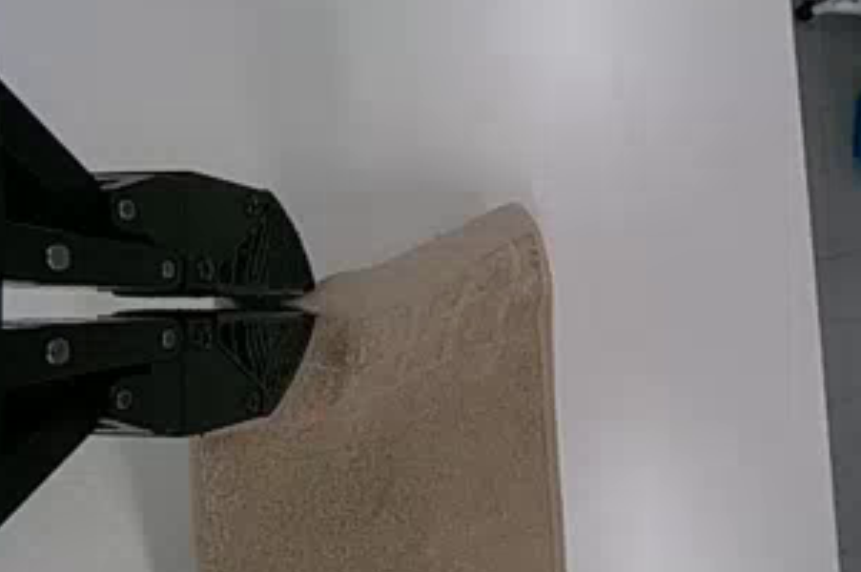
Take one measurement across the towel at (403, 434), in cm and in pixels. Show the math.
Real span ≈ 16.6 cm
Endpoints: (192, 448), (552, 425)
Span in the image = sqrt((552 - 192)^2 + (448 - 425)^2) = 361 px
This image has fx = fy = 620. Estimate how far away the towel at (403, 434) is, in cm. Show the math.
Depth = focal length * real span / span in the image = 620 * 16.6 / 361 = 28.5 cm
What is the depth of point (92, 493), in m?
0.23
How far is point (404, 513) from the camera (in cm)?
28.3
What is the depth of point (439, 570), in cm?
29.2
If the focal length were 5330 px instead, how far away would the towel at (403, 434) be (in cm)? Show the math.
Depth = focal length * real span / span in the image = 5330 * 16.6 / 361 = 245.1 cm
